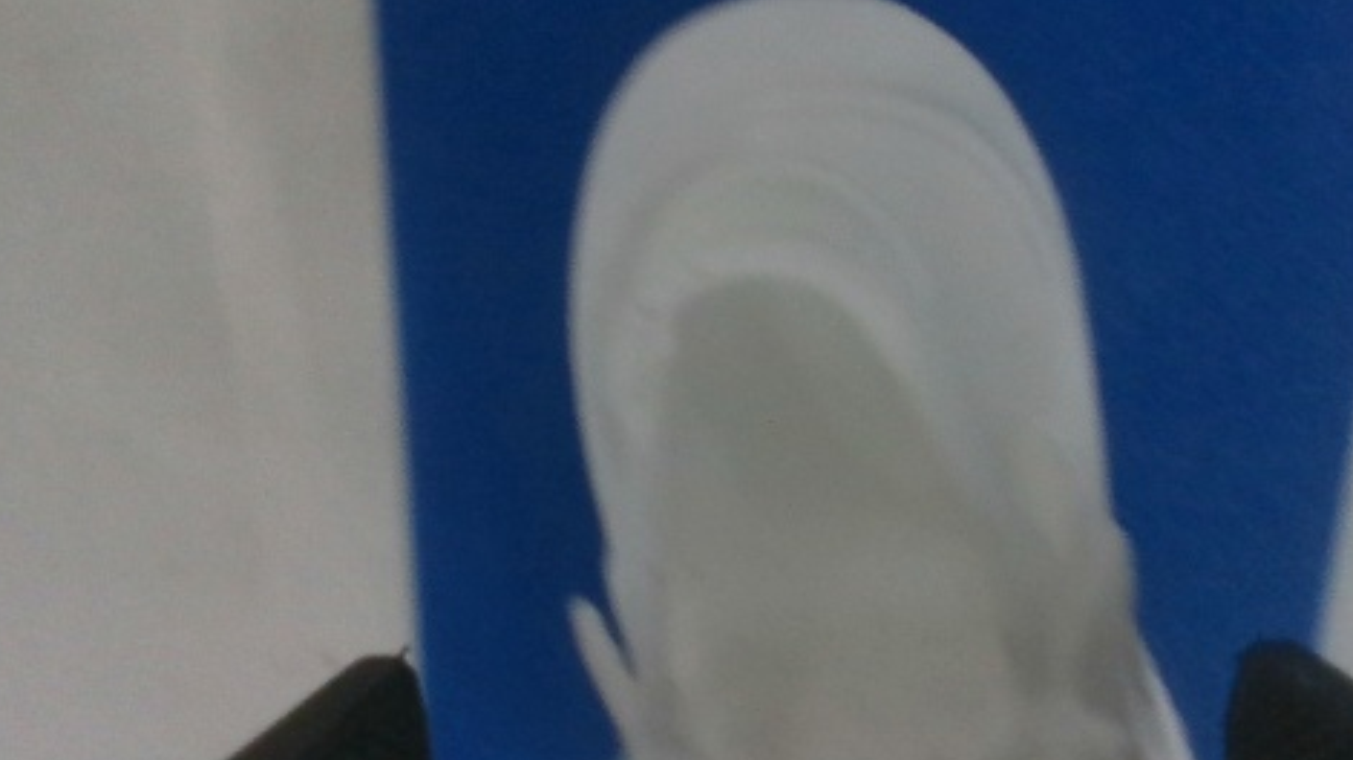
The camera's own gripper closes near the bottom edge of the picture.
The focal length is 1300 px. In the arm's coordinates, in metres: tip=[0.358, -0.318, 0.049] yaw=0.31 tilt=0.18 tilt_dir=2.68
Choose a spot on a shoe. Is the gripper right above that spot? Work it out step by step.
Shoe: at (842, 453)
Going straight down, the gripper lands at: (858, 626)
Offset right in the picture ≈ -0.001 m
Offset up in the picture ≈ 0.020 m
Picture right, in the arm's axes = (cos(yaw), sin(yaw)) = (cos(0.31), sin(0.31)) = (0.952, 0.305)
Picture up, in the arm's axes = (-sin(yaw), cos(yaw)) = (-0.305, 0.952)
Move = offset right × picture right + offset up × picture up = -0.001 × (0.952, 0.305) + 0.020 × (-0.305, 0.952) = (-0.007, 0.019) m
Target = tip + move = (0.358, -0.318) + (-0.007, 0.019) = (0.351, -0.299) m
Distance to move = √((-0.007)² + 0.019²) = 0.02025 m
Lined up (within 0.02 m)? 0.02025 ≥ 0.02, so no
